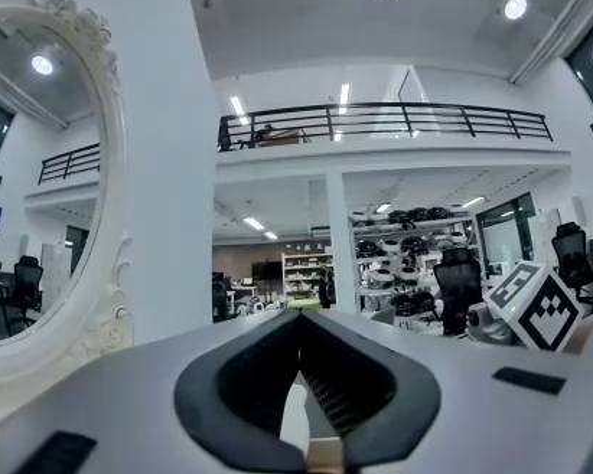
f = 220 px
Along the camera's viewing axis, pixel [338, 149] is 2.89 m out.
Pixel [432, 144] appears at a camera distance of 2.77 m.
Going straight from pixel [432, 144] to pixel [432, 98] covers 1.46 m.
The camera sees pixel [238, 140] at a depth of 3.23 m.
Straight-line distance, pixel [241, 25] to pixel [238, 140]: 2.24 m.
